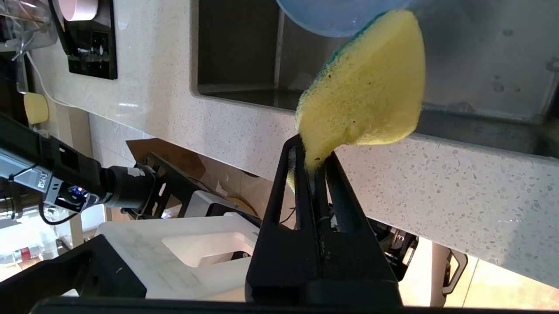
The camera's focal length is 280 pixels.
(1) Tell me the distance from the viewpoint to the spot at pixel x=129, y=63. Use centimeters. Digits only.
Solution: 60.8
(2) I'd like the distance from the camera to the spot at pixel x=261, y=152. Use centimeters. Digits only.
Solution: 40.7
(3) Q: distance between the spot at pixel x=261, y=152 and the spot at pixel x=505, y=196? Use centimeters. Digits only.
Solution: 28.0
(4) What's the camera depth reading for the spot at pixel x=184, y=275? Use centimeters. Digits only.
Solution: 26.4
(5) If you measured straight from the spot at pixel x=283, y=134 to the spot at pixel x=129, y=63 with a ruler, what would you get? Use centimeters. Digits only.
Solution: 43.8
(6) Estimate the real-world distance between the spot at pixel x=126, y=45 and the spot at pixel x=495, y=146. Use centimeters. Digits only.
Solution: 67.6
